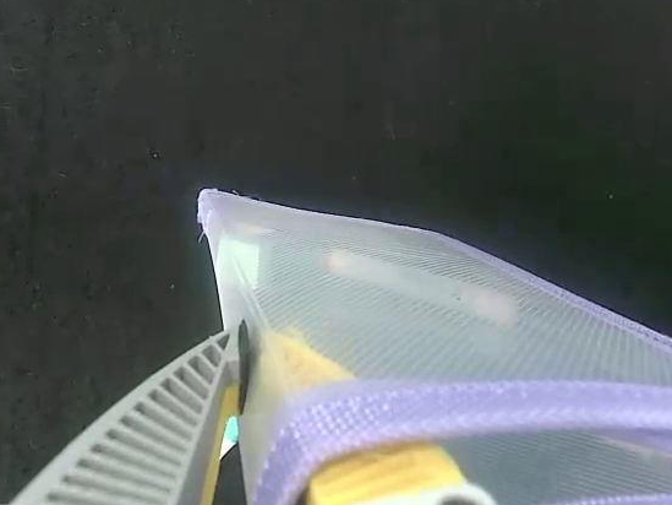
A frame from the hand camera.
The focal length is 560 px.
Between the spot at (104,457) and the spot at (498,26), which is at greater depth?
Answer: spot at (498,26)
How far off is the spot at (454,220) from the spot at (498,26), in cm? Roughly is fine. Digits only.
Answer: 11
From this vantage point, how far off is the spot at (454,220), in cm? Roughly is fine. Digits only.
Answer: 32
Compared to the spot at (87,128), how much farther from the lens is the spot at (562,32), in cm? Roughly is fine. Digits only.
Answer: 5
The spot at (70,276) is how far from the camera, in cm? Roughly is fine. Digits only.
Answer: 28
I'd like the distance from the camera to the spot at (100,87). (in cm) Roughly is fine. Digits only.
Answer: 29
